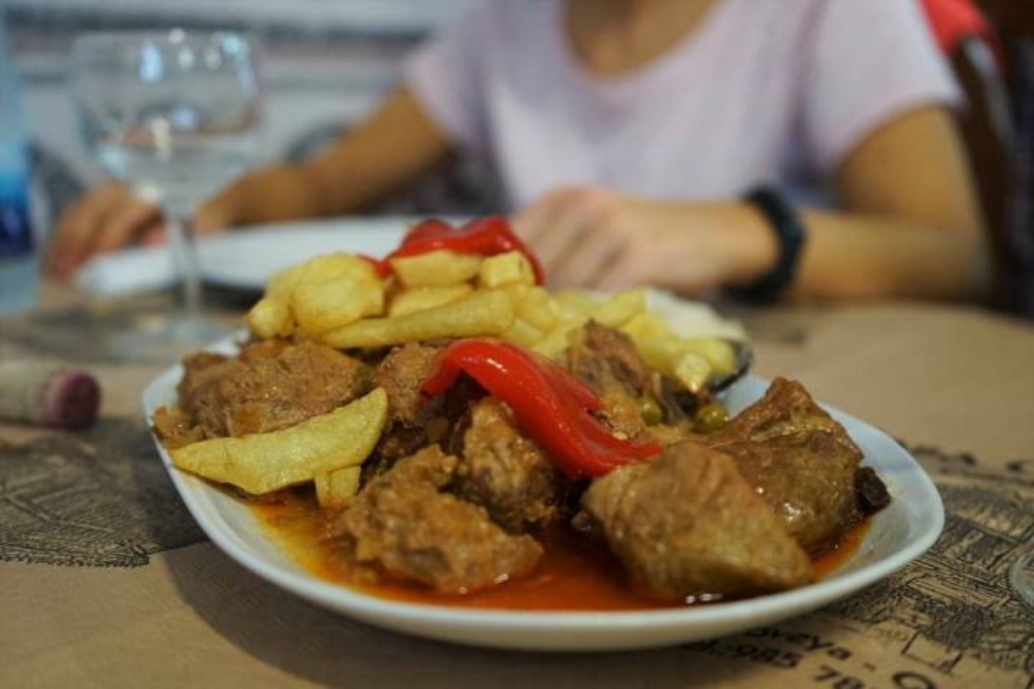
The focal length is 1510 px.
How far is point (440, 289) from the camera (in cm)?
59.6
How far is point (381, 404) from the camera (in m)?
0.535
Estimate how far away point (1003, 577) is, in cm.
51.8
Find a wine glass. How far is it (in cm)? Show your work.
Position in the image: (170, 132)
Endpoints: (155, 32), (201, 342)
Span in the image = √((201 - 155)² + (342 - 32)²) = 313 px
Real span ≈ 17.2 cm
Depth = focal length × real span / span in the image = 1510 × 17.2 / 313 = 83.0 cm
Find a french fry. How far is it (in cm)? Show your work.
Position in the image: (290, 448)
Endpoints: (181, 468), (382, 425)
Span in the image = √((382 - 181)² + (468 - 425)²) = 206 px
Real span ≈ 7.2 cm
Depth = focal length × real span / span in the image = 1510 × 7.2 / 206 = 52.8 cm
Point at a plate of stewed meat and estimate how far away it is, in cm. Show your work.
Position in the image: (523, 454)
Endpoints: (144, 396), (937, 523)
Span in the image = √((937 - 144)² + (523 - 396)²) = 803 px
Real span ≈ 27.2 cm
Depth = focal length × real span / span in the image = 1510 × 27.2 / 803 = 51.1 cm
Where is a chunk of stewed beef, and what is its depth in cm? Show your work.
Position in the image: (694, 527)
Endpoints: (590, 487), (809, 573)
Span in the image = √((809 - 590)² + (573 - 487)²) = 235 px
Real span ≈ 7.1 cm
Depth = focal length × real span / span in the image = 1510 × 7.1 / 235 = 45.6 cm
